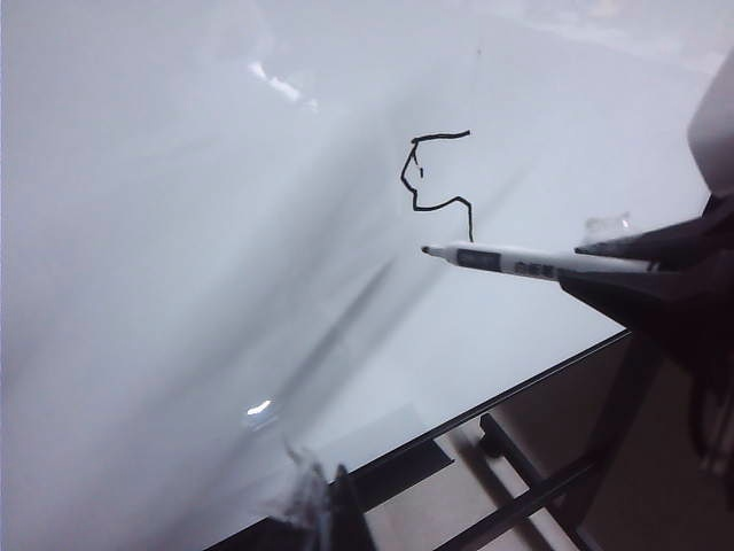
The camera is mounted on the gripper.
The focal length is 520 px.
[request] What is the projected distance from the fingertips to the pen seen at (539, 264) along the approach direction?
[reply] About 0.170 m
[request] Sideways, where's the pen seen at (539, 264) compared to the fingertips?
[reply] Right: 0.090 m
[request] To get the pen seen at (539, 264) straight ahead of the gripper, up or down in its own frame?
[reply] Down
